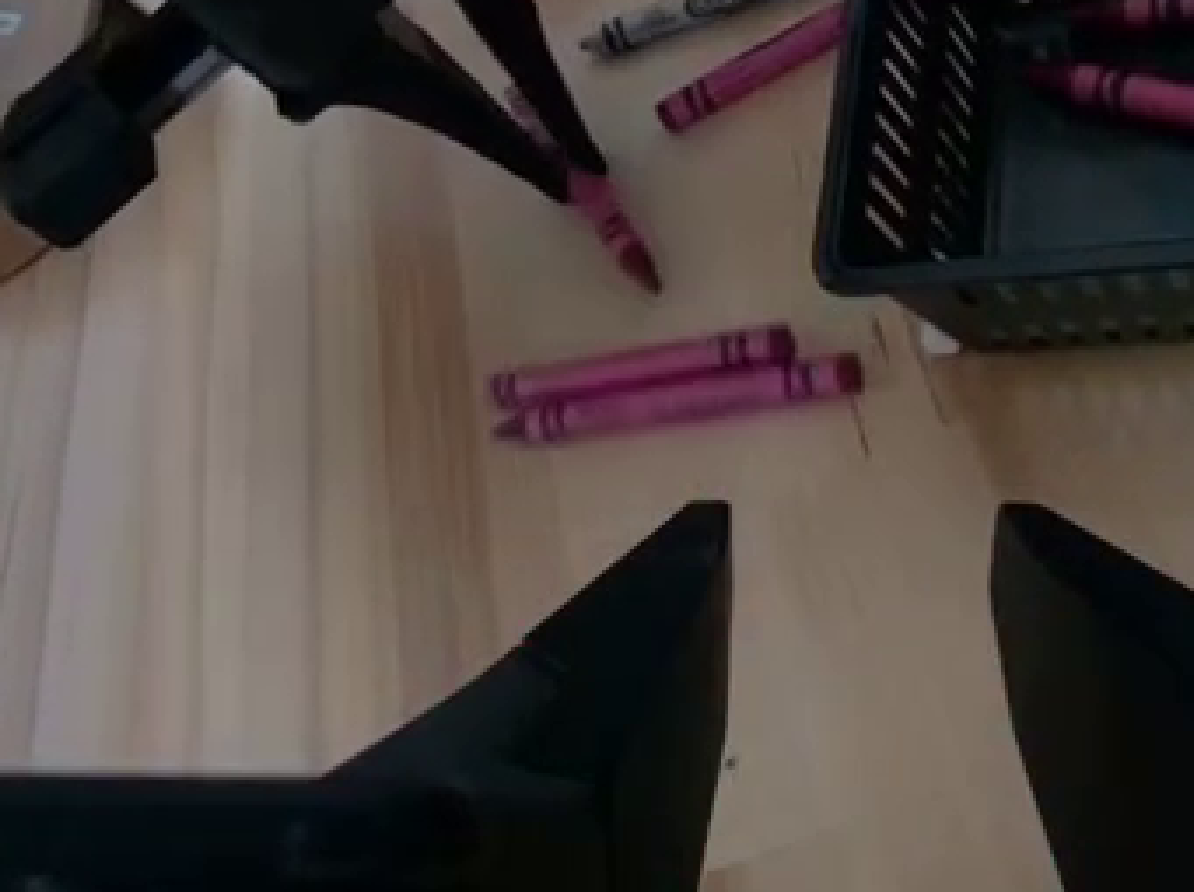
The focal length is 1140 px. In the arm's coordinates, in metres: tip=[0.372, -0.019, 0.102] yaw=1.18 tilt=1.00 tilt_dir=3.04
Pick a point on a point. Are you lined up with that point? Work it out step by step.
Point: at (635, 267)
Going straight down, the gripper lands at: (1092, 789)
Gap right in the image: about -0.086 m
Gap up in the image: about 0.127 m
Image right, in the arm's axes = (cos(yaw), sin(yaw)) = (cos(1.18), sin(1.18)) = (0.381, 0.925)
Image up, in the arm's axes = (-sin(yaw), cos(yaw)) = (-0.925, 0.381)
Move = gap right * image right + gap up * image up = -0.086 * (0.381, 0.925) + 0.127 * (-0.925, 0.381) = (-0.150, -0.031) m
Target = tip + move = (0.372, -0.019) + (-0.150, -0.031) = (0.222, -0.050) m
Distance to move = sqrt((-0.150)^2 + (-0.031)^2) = 0.153 m
Lined up (within 0.02 m)? 0.153 >= 0.02, so no
